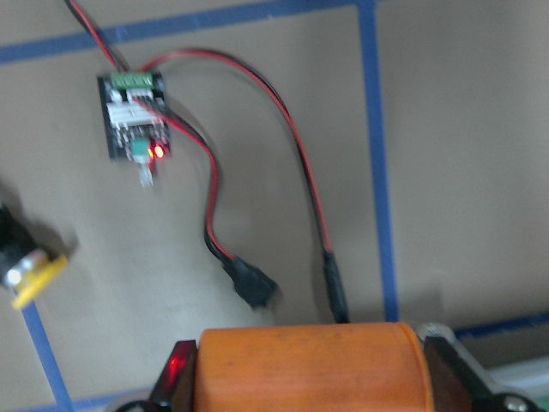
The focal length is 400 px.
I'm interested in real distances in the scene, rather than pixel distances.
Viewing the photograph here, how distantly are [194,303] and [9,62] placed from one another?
181mm

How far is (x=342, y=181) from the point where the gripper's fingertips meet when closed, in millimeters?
124

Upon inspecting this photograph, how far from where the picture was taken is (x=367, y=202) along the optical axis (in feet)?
0.853

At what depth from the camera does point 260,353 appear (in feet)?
0.407

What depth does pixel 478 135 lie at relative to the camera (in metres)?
0.254

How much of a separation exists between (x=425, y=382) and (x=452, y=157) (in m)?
0.180

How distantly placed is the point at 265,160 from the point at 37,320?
7.30 inches

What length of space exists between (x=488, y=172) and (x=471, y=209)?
0.027 metres

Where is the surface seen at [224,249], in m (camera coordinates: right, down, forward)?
(-0.034, 0.027, 0.258)

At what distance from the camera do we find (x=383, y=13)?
0.232 metres

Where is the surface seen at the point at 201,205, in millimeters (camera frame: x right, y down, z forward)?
(-48, -1, 252)

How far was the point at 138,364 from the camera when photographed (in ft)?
0.911

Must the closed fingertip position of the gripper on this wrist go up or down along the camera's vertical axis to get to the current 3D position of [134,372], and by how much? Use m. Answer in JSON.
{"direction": "down", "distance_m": 0.058}

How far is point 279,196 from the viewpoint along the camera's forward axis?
0.833 ft

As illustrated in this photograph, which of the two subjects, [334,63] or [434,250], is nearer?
[334,63]

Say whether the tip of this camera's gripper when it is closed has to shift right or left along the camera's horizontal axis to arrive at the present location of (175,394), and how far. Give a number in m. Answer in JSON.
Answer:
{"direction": "left", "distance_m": 0.039}

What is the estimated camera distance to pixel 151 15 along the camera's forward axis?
224 mm

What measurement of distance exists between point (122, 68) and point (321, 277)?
179 millimetres

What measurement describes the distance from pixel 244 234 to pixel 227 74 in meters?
0.099

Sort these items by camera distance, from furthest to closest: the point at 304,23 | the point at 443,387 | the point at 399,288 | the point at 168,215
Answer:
the point at 399,288
the point at 168,215
the point at 304,23
the point at 443,387

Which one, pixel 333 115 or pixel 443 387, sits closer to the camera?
pixel 443 387

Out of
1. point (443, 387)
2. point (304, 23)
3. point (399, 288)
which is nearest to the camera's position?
point (443, 387)

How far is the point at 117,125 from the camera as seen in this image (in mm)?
227

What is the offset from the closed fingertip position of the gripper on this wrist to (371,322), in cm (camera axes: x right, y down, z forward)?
(5.5, 2.4, 12.1)

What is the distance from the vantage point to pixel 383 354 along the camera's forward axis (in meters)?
0.123

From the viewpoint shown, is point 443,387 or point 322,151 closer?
point 443,387

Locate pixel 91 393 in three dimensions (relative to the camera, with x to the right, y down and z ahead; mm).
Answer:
(-131, 132, 281)
